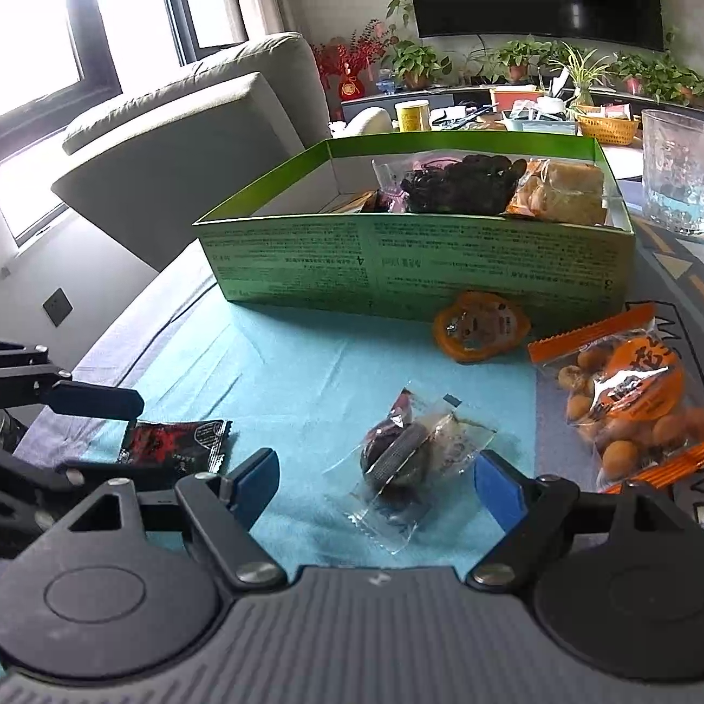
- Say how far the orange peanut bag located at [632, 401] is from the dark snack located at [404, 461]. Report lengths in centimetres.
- ~9.4 centimeters
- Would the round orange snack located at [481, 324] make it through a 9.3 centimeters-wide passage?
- yes
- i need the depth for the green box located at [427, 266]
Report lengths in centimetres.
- Its depth is about 20.8 centimeters.
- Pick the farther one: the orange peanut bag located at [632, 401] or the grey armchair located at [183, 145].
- The grey armchair is further.
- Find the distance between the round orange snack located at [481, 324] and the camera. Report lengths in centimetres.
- About 20.2 centimeters.
